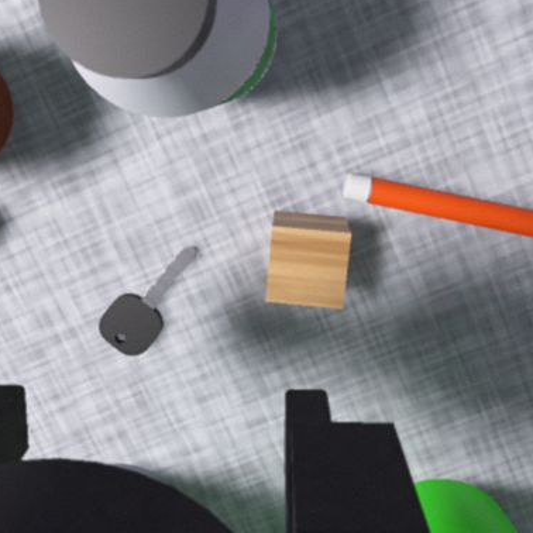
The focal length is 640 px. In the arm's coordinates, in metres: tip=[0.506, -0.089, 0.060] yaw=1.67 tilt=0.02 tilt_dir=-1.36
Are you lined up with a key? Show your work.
Key: pixel (141, 312)
Going straight down, the gripper lands at: (204, 298)
Gap right in the image ≈ -0.024 m
Gap up in the image ≈ -0.005 m
Image right, in the arm's axes = (cos(yaw), sin(yaw)) = (cos(1.67), sin(1.67)) = (-0.099, 0.995)
Image up, in the arm's axes = (-sin(yaw), cos(yaw)) = (-0.995, -0.099)
Move = gap right × image right + gap up × image up = -0.024 × (-0.099, 0.995) + (-0.005) × (-0.995, -0.099) = (0.007, -0.023) m
New position = tip + move = (0.506, -0.089) + (0.007, -0.023) = (0.513, -0.112) m
Length of the move = √(0.007² + (-0.023)²) = 0.024 m
Lined up (within 0.02 m)? 0.024 ≥ 0.02, so no
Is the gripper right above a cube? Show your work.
Cube: pixel (308, 260)
Going straight down, the gripper lands at: (204, 298)
Gap right in the image ≈ 0.037 m
Gap up in the image ≈ 0.022 m
Image right, in the arm's axes = (cos(yaw), sin(yaw)) = (cos(1.67), sin(1.67)) = (-0.099, 0.995)
Image up, in the arm's axes = (-sin(yaw), cos(yaw)) = (-0.995, -0.099)
Move = gap right × image right + gap up × image up = 0.037 × (-0.099, 0.995) + 0.022 × (-0.995, -0.099) = (-0.026, 0.035) m
New position = tip + move = (0.506, -0.089) + (-0.026, 0.035) = (0.480, -0.054) m
Length of the move = √((-0.026)² + 0.035²) = 0.044 m
Lined up (within 0.02 m)? 0.044 ≥ 0.02, so no
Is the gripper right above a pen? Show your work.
Pen: pixel (460, 209)
Going straight down, the gripper lands at: (204, 298)
Gap right in the image ≈ 0.089 m
Gap up in the image ≈ 0.037 m
Image right, in the arm's axes = (cos(yaw), sin(yaw)) = (cos(1.67), sin(1.67)) = (-0.099, 0.995)
Image up, in the arm's axes = (-sin(yaw), cos(yaw)) = (-0.995, -0.099)
Move = gap right × image right + gap up × image up = 0.089 × (-0.099, 0.995) + 0.037 × (-0.995, -0.099) = (-0.046, 0.085) m
New position = tip + move = (0.506, -0.089) + (-0.046, 0.085) = (0.460, -0.004) m
Length of the move = √((-0.046)² + 0.085²) = 0.097 m
Lined up (within 0.02 m)? 0.097 ≥ 0.02, so no
